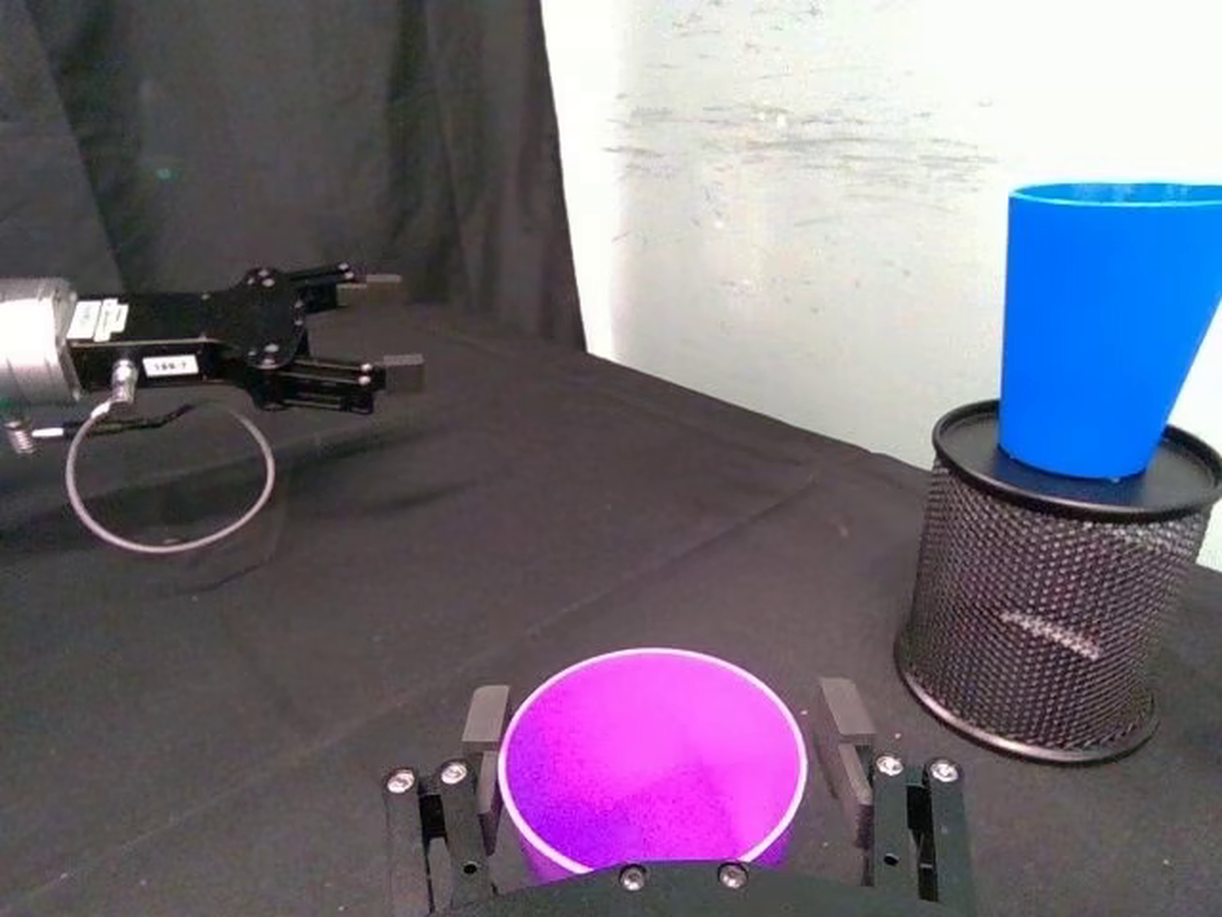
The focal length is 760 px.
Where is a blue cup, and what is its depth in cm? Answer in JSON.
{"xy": [1114, 266], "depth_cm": 19.7}
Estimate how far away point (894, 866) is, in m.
0.120
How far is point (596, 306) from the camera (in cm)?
110.7
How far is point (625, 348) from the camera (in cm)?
110.8
